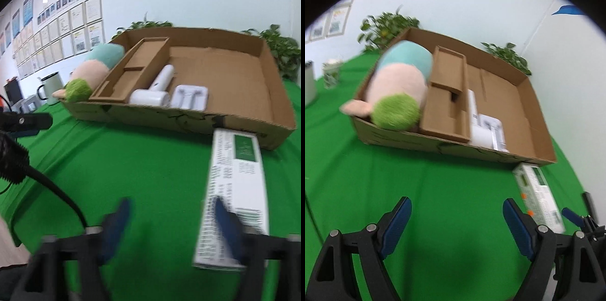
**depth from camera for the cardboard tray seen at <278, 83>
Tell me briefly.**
228 mm from the camera.

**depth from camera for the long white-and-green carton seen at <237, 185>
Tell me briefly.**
151 mm from the camera.

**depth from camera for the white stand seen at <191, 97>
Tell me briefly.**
305 mm from the camera.

